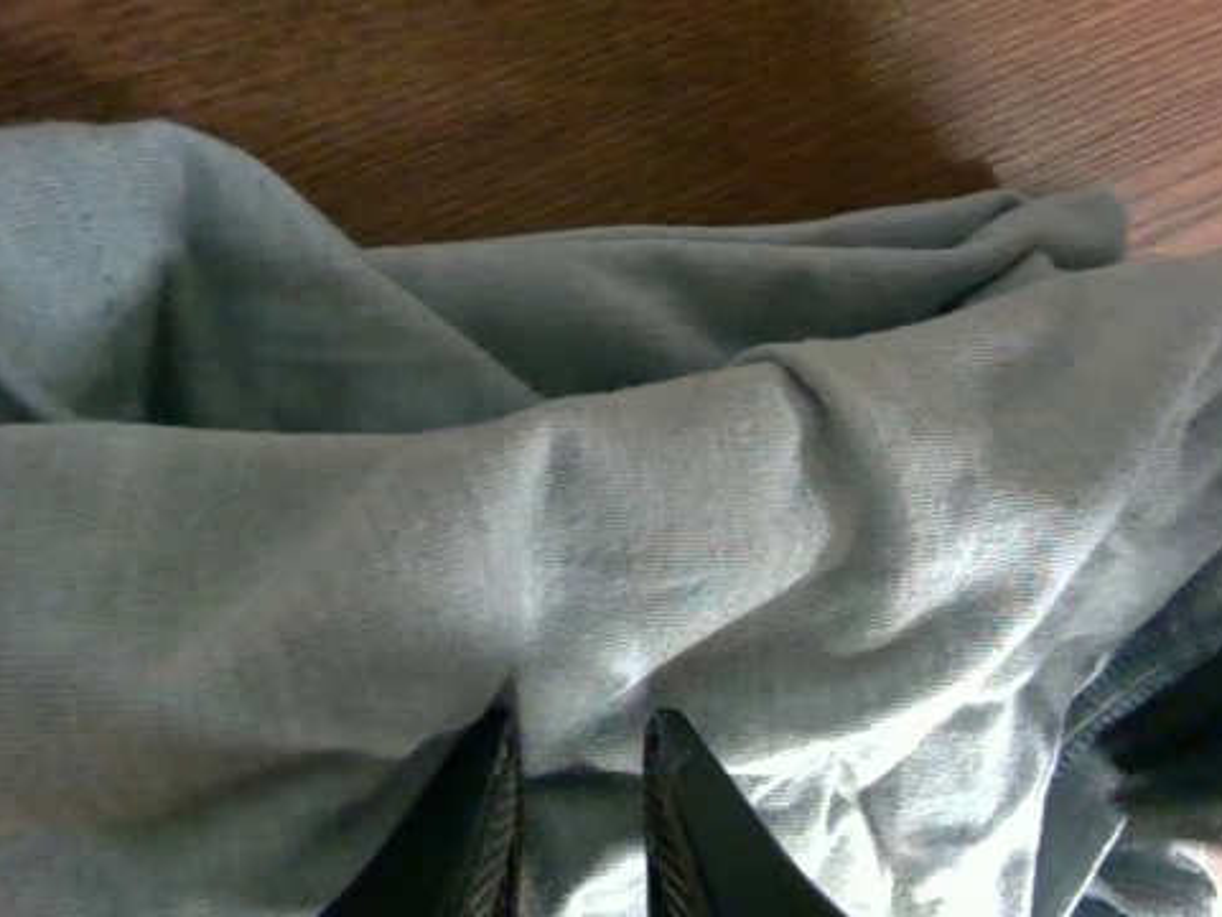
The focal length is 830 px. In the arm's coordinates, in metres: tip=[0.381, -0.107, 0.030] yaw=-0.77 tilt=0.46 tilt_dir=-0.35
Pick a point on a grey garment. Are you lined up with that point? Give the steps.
Grey garment: at (248, 487)
Where the gripper would land: (571, 742)
Gap right in the picture ≈ -0.032 m
Gap up in the picture ≈ 0.033 m
Picture right, in the arm's axes = (cos(yaw), sin(yaw)) = (cos(-0.77), sin(-0.77)) = (0.718, -0.696)
Picture up, in the arm's axes = (-sin(yaw), cos(yaw)) = (0.696, 0.718)
Move = gap right * picture right + gap up * picture up = -0.032 * (0.718, -0.696) + 0.033 * (0.696, 0.718) = (0.000, 0.046) m
Goal = tip + move = (0.381, -0.107) + (0.000, 0.046) = (0.381, -0.061) m
Distance to move = sqrt(0.000^2 + 0.046^2) = 0.046 m
Lined up (within 0.02 m)? 0.046 >= 0.02, so no
